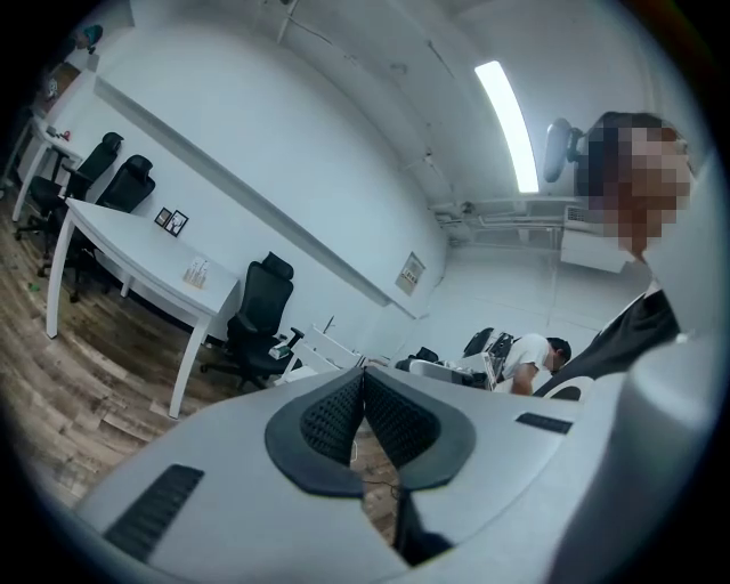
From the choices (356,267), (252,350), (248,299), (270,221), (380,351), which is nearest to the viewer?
(252,350)

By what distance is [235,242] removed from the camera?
128.6 centimetres

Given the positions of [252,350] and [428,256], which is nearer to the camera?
[252,350]

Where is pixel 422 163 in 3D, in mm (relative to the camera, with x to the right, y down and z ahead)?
(739, -1564, 1791)

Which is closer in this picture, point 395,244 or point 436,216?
point 395,244

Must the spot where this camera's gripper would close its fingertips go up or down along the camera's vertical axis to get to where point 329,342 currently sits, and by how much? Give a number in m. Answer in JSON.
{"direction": "down", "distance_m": 0.252}

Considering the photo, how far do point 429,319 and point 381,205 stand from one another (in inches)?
68.88

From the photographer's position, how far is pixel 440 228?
2566mm

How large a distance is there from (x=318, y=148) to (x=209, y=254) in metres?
1.397

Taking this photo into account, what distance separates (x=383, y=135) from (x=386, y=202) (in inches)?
34.82

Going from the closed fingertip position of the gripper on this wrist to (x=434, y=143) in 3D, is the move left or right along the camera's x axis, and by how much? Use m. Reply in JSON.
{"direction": "right", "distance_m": 0.798}

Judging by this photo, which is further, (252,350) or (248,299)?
(248,299)

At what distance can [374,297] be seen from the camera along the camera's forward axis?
2234 millimetres

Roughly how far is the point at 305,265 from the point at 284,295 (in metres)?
0.372

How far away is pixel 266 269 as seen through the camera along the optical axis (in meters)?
1.334

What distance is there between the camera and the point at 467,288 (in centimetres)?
235.5

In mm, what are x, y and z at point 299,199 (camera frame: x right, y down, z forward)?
(-562, -809, 1379)

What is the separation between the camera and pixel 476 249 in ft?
8.251

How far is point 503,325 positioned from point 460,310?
0.620m

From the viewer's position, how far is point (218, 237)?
1.197 metres

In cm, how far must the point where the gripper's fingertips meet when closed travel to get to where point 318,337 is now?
93.3

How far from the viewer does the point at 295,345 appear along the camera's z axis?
1.389 metres

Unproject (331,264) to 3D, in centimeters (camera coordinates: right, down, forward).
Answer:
(-33.8, -27.9, 182.5)

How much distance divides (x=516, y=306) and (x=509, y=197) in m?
1.350

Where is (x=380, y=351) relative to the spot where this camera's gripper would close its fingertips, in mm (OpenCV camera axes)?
(248, 849, 2304)

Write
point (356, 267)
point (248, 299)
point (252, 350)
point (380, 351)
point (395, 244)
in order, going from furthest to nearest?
1. point (380, 351)
2. point (395, 244)
3. point (356, 267)
4. point (248, 299)
5. point (252, 350)

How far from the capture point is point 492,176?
4.856 ft
